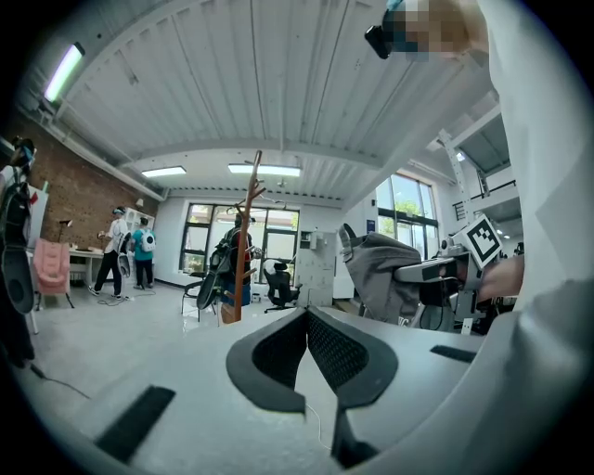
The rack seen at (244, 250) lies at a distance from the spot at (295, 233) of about 3.28 m.
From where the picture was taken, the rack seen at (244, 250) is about 0.66 m away.
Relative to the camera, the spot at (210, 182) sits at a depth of 3.23 m.
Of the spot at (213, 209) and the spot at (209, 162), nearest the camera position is the spot at (209, 162).
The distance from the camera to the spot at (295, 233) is 3.93 m.
